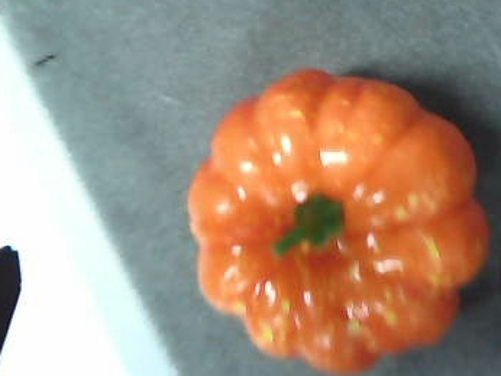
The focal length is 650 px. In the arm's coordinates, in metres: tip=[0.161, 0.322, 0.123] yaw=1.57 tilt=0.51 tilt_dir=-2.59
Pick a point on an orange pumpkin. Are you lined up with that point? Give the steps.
Orange pumpkin: pixel (339, 226)
Going straight down, the gripper lands at: (307, 236)
Offset right in the picture: about 0.008 m
Offset up in the picture: about 0.002 m
Picture right, in the arm's axes = (cos(yaw), sin(yaw)) = (cos(1.57), sin(1.57)) = (0.001, 1.000)
Picture up, in the arm's axes = (-sin(yaw), cos(yaw)) = (-1.000, 0.001)
Move = offset right * picture right + offset up * picture up = 0.008 * (0.001, 1.000) + 0.002 * (-1.000, 0.001) = (-0.002, 0.008) m
New position = tip + move = (0.161, 0.322) + (-0.002, 0.008) = (0.159, 0.330) m
Distance to move = sqrt((-0.002)^2 + 0.008^2) = 0.008 m
Lined up (within 0.02 m)? 0.008 < 0.02, so yes
